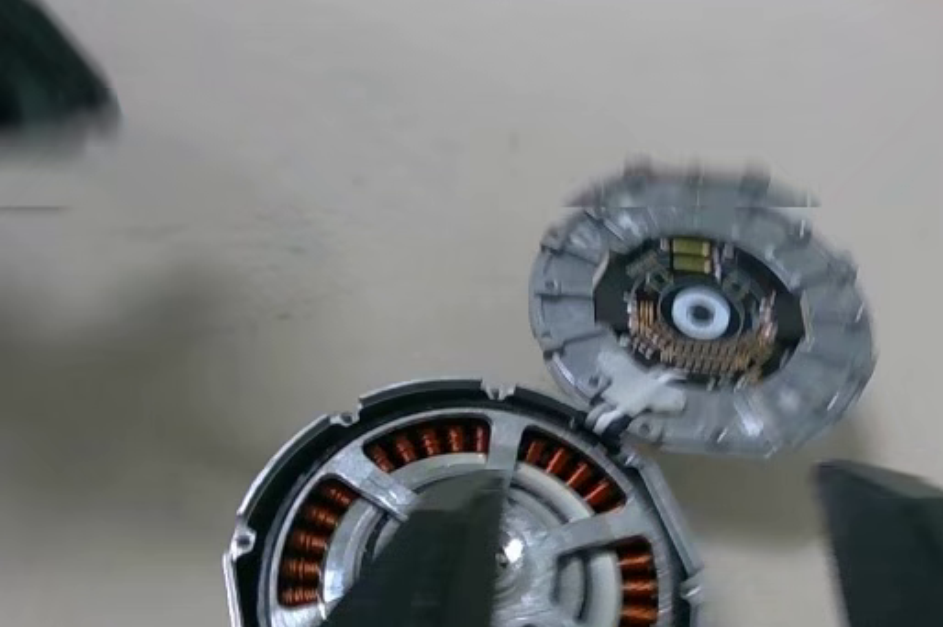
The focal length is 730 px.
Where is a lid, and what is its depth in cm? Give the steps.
Pixel: (694, 314)
Edges: (531, 299), (868, 322)
Span in pixels = sqrt((868 - 531)^2 + (322 - 299)^2) = 338 px
Actual span ≈ 8.8 cm
Distance from the camera = focal length * actual span / span in pixels = 730 * 8.8 / 338 = 19.0 cm
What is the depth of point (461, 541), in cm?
7.9
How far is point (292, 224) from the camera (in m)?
0.22
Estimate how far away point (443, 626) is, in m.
0.07
